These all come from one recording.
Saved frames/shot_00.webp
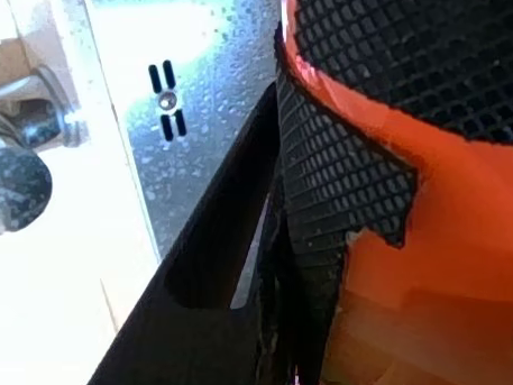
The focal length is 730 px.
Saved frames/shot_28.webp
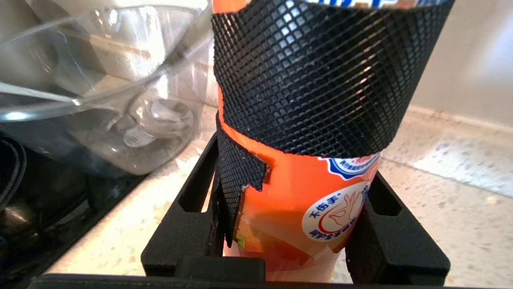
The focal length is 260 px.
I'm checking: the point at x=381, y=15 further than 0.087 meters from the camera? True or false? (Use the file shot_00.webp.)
False
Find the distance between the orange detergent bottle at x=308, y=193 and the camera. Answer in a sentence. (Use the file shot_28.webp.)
The estimated depth of the orange detergent bottle at x=308, y=193 from the camera is 0.073 meters.
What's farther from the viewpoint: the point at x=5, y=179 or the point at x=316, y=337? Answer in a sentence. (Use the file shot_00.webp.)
Of the point at x=5, y=179 and the point at x=316, y=337, the more remote from the camera is the point at x=5, y=179.
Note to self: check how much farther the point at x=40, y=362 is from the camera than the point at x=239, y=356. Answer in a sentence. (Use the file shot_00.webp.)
Depth-wise, the point at x=40, y=362 exceeds the point at x=239, y=356 by 0.501 meters.
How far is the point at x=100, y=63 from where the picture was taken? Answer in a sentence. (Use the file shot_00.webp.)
The camera is separated from the point at x=100, y=63 by 0.413 meters.
